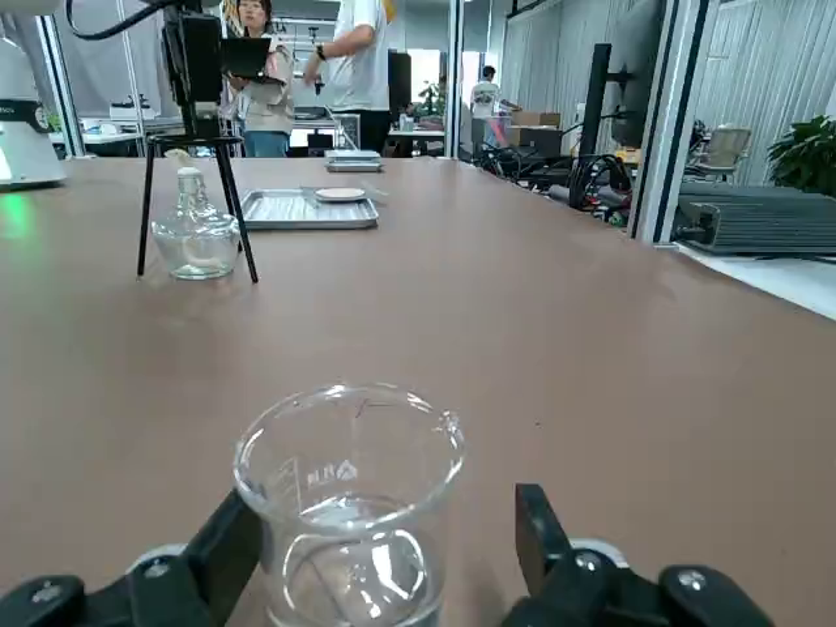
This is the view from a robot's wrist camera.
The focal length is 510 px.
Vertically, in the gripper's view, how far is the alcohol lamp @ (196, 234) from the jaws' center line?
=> Up 9.3 centimeters
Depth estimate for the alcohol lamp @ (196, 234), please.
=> Approximately 45.6 centimeters
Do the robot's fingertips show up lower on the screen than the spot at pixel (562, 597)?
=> No
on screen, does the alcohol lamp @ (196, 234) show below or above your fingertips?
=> Above
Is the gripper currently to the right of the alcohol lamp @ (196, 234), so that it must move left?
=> Yes
